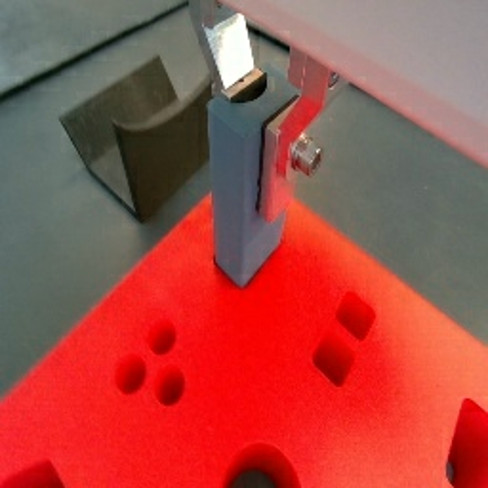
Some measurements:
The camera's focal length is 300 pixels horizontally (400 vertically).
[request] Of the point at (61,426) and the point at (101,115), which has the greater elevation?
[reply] point at (61,426)
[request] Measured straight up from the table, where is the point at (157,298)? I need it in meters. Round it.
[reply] 0.05
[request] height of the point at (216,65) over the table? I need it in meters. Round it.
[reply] 0.13
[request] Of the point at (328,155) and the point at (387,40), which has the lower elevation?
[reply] point at (328,155)
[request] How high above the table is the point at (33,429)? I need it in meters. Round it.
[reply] 0.05
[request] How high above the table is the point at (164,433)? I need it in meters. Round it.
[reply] 0.05
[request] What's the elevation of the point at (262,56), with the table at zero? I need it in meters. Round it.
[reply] 0.00
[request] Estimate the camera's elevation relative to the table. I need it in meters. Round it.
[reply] 0.20
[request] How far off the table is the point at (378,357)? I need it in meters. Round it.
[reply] 0.05
